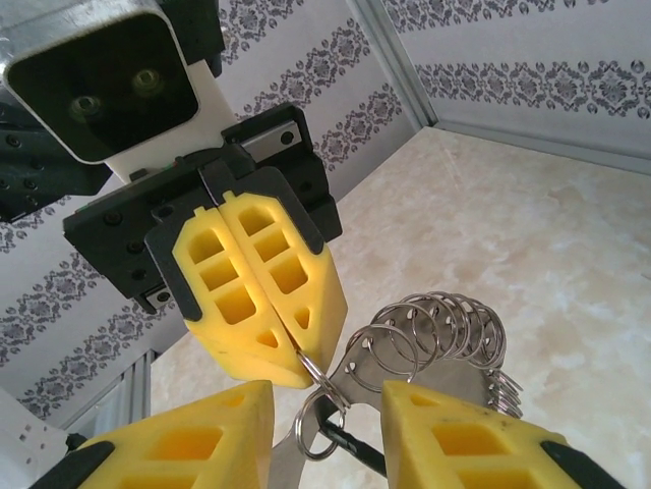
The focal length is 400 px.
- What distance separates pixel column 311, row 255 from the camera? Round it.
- ~0.13 m
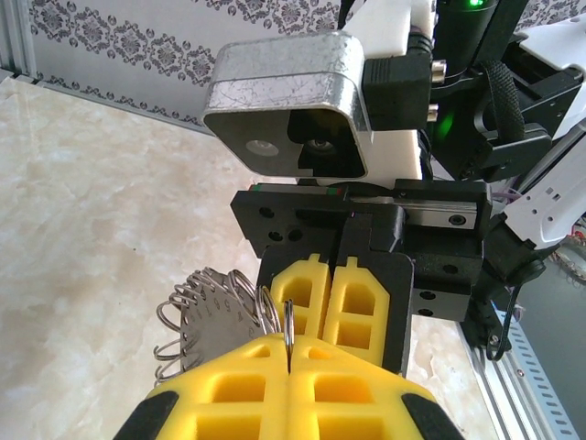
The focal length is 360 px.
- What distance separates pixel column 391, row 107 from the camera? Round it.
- ~0.10 m
